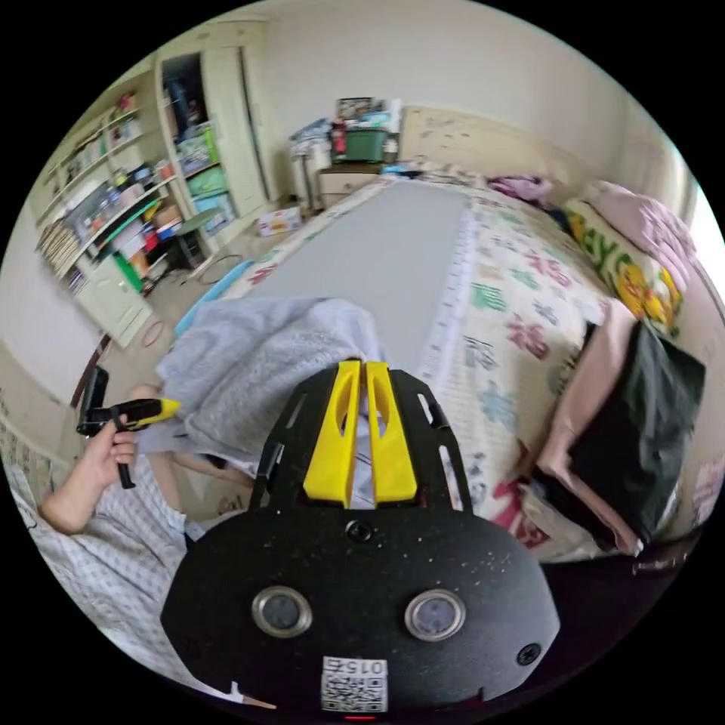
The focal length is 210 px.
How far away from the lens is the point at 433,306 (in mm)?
420

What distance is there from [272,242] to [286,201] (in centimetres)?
104.2

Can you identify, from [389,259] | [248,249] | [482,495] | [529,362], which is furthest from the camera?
[248,249]

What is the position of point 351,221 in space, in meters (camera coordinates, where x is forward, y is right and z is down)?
(0.662, -0.041, -0.530)

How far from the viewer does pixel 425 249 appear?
54.0 cm

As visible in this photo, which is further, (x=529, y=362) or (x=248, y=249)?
(x=248, y=249)

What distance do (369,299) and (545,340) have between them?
1.340ft

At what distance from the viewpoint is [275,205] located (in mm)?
1922

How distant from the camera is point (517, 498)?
235 mm

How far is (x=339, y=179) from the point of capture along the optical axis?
1.289 meters

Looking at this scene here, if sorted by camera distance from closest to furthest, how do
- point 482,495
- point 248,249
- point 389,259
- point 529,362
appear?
point 482,495 → point 529,362 → point 389,259 → point 248,249

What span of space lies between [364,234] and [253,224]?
202.8 cm

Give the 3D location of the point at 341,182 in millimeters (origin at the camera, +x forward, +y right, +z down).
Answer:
(1305, -170, -1484)

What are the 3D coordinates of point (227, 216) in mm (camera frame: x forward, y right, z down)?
(1587, -1404, -1569)

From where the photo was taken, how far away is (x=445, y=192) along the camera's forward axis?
0.897 metres

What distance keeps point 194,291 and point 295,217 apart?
1079mm

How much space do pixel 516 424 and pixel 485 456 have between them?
83 millimetres

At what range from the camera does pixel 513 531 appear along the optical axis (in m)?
0.211

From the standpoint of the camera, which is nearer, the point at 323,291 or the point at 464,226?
the point at 323,291

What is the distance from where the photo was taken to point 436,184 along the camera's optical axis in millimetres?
1003

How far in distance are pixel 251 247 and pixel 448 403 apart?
2028 mm

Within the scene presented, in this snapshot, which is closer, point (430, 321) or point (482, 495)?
point (482, 495)

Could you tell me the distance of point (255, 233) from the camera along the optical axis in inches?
66.49
